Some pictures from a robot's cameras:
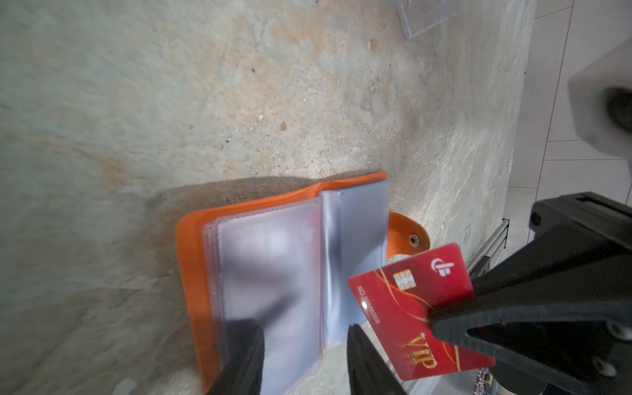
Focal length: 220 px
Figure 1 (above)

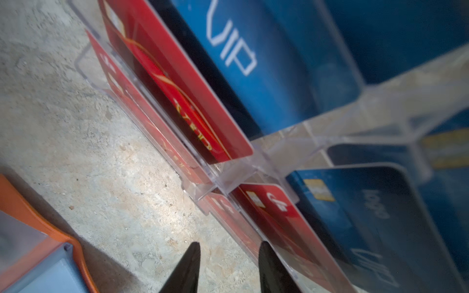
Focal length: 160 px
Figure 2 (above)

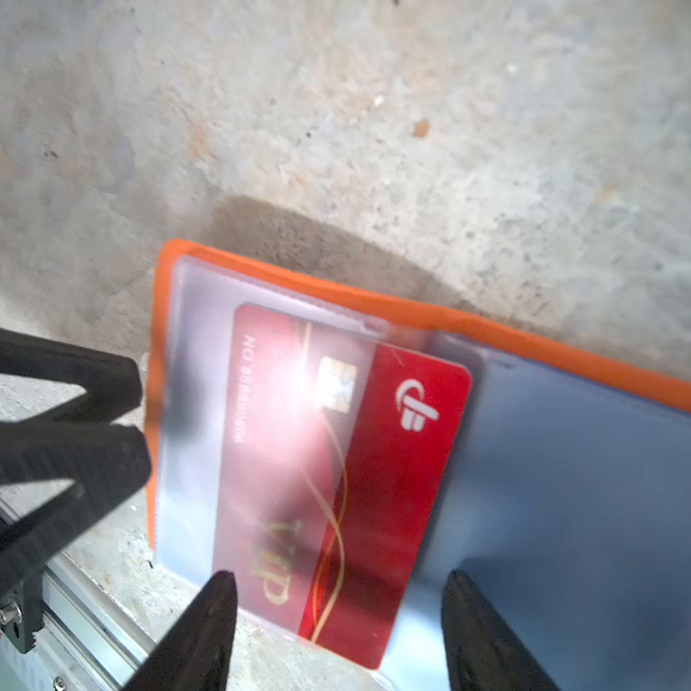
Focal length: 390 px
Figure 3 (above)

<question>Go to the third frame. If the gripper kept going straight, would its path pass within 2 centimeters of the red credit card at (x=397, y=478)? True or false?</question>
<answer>False.</answer>
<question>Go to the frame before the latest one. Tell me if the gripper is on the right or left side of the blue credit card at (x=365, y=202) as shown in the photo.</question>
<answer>Left.</answer>
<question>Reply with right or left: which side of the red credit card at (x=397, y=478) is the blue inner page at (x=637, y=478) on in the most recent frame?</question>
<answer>Right.</answer>
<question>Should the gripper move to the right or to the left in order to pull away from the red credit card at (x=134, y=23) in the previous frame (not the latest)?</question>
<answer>Right.</answer>
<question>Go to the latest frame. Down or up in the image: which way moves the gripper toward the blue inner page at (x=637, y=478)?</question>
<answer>Up.</answer>
